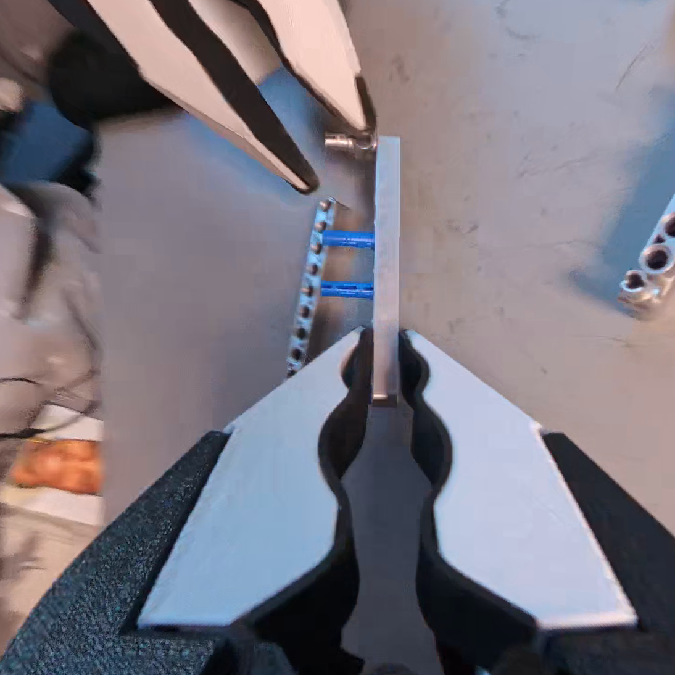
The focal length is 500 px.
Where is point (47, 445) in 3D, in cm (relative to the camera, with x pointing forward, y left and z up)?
(28.3, 15.4, -6.2)

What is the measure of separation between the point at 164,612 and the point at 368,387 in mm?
78

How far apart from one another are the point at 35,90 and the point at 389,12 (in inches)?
11.33

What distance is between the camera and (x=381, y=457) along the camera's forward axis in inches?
6.47

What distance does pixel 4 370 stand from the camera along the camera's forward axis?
10.91 inches

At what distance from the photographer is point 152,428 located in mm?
256

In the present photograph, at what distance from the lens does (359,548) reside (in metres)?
0.163

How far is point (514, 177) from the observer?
153 mm

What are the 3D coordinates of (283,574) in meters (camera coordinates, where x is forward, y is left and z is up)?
(0.068, 0.007, -0.034)

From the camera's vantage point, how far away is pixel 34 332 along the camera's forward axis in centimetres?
28.5

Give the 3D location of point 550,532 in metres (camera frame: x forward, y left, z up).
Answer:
(0.070, -0.033, -0.030)

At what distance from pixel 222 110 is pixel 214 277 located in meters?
0.086

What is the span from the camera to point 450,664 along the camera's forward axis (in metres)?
0.134

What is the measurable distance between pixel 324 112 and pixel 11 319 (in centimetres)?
19.9

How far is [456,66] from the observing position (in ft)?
0.576

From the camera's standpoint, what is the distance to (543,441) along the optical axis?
0.089 m
